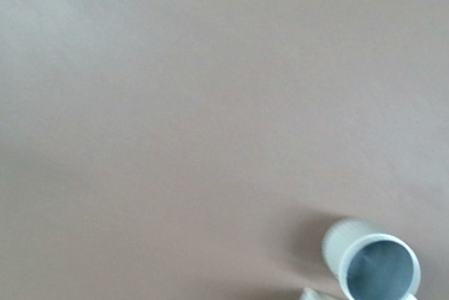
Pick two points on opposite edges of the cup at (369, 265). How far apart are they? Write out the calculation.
Actual size: about 10.0 cm
Endpoints: (328, 265), (419, 265)
Size in pixels = 419 - 328 = 91 px
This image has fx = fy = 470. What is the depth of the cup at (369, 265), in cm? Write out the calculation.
Depth = focal length * actual size / size in pixels = 470 * 10.0 / 91 = 51.6 cm
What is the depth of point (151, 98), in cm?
53.9
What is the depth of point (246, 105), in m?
0.547
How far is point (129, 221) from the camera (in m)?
0.557
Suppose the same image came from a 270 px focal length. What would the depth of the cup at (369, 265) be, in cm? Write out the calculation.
Depth = focal length * actual size / size in pixels = 270 * 10.0 / 91 = 29.7 cm
